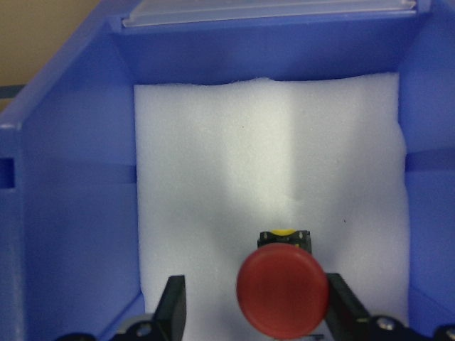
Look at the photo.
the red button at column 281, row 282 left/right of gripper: right
